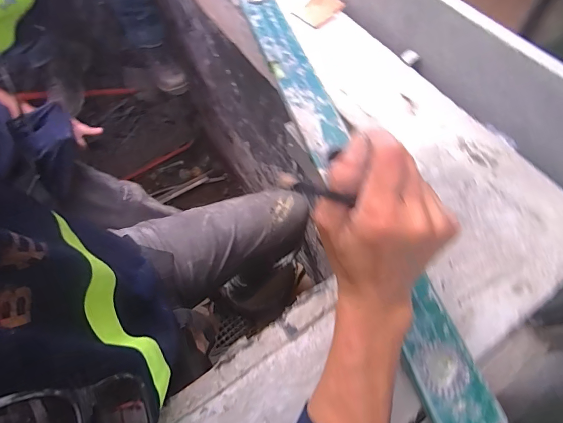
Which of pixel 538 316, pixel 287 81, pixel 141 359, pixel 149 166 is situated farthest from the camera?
pixel 149 166

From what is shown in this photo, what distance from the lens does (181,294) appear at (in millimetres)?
609

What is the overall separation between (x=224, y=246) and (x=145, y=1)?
0.94m

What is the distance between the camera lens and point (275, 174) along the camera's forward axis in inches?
43.73

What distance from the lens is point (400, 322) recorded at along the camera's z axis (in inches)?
10.89

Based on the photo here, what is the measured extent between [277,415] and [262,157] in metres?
0.87

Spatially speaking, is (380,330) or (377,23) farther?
(377,23)

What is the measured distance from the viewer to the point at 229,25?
77.0 cm

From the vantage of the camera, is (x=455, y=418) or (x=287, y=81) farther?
(x=287, y=81)

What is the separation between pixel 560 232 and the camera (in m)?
0.40

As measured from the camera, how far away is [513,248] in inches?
15.58

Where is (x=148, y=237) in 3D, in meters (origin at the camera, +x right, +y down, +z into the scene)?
(-0.220, 0.042, 0.604)

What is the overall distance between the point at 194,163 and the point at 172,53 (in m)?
0.69

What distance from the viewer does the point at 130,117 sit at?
162.3 centimetres

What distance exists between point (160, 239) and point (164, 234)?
10mm

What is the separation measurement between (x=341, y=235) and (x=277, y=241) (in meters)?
0.43

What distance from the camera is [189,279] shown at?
61.8 cm

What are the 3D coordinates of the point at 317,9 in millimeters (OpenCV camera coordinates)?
(64, -360, 631)

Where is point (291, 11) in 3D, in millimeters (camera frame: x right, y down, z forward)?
(17, -350, 622)

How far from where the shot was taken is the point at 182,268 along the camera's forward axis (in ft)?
1.99

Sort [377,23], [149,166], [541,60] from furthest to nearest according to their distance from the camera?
[149,166] → [377,23] → [541,60]

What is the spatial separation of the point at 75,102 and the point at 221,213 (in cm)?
88.4
